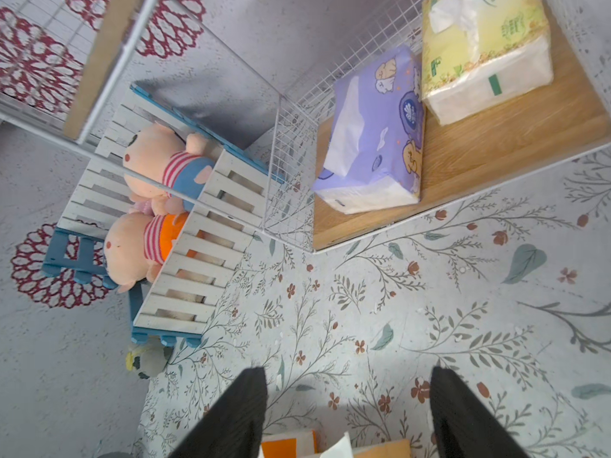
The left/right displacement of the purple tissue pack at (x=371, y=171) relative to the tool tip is 19 millimeters to the right.
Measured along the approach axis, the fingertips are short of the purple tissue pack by 182 millimeters.
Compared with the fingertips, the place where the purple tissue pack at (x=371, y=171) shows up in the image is higher.
